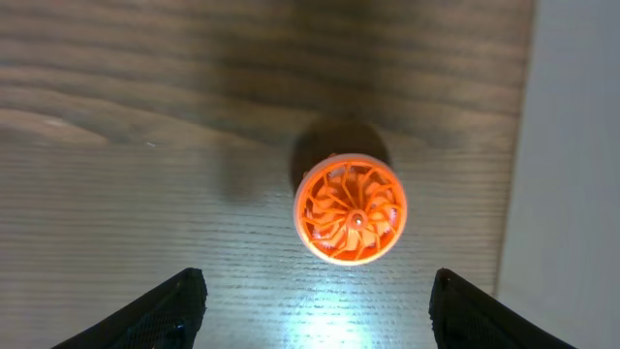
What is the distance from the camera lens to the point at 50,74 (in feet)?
0.49

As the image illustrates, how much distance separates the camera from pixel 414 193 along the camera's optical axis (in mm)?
165

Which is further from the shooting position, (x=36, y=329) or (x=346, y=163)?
(x=36, y=329)

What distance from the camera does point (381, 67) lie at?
156 millimetres

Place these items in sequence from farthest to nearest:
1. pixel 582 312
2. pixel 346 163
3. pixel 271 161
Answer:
1. pixel 582 312
2. pixel 271 161
3. pixel 346 163

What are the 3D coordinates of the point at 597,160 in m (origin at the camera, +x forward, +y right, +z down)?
(0.168, 0.153, -0.008)

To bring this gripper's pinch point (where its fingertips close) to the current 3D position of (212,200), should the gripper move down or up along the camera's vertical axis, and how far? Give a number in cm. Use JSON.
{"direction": "up", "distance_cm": 2.1}

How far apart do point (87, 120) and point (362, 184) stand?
13.6 cm

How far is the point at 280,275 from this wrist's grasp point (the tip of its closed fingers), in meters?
0.08

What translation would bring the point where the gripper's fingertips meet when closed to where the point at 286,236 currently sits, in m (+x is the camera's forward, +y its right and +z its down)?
(0.070, -0.013, -0.002)

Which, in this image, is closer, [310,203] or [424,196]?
[310,203]

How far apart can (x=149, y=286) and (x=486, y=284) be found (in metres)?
0.18

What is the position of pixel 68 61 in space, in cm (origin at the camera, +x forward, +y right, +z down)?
(14.8, -11.6, -5.4)

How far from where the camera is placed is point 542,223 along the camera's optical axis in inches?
6.74

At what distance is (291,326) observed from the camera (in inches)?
6.78

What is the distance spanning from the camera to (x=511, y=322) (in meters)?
0.07

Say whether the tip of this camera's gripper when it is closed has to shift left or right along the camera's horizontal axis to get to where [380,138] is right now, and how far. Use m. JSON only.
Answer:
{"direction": "right", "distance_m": 0.036}

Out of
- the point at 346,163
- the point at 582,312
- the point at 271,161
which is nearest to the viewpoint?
the point at 346,163

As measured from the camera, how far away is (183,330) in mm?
89

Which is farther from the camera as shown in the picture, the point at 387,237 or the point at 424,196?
the point at 424,196

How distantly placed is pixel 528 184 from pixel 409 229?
69 millimetres

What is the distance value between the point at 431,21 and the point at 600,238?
15.2cm

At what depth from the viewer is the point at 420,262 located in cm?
17.1

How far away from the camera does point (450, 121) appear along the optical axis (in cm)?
16.1

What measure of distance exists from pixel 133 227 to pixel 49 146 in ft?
0.18

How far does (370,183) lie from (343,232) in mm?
25

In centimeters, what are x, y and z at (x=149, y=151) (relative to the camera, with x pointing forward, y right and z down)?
(15.6, -8.1, -1.2)
